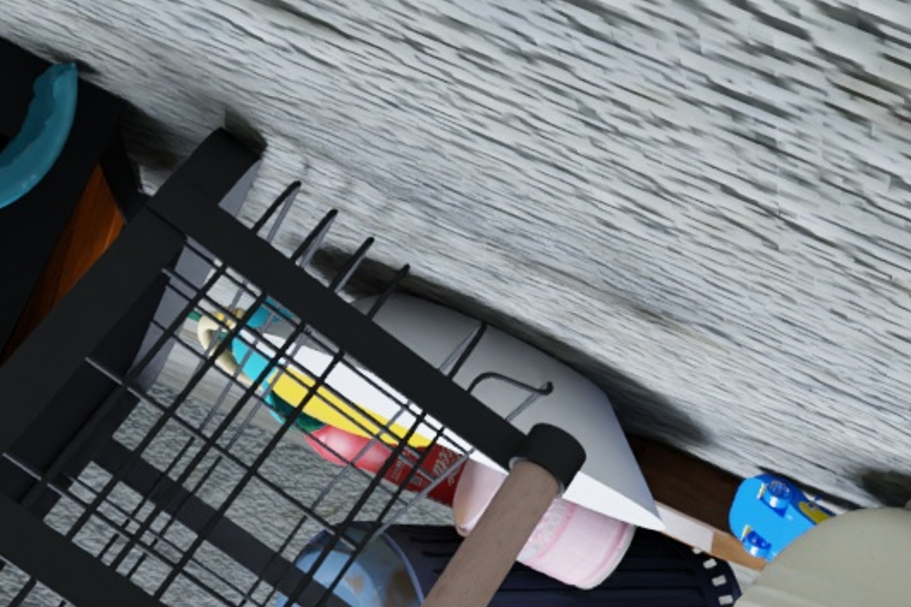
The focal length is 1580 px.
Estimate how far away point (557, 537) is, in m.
0.771
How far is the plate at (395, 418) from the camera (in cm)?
60.1
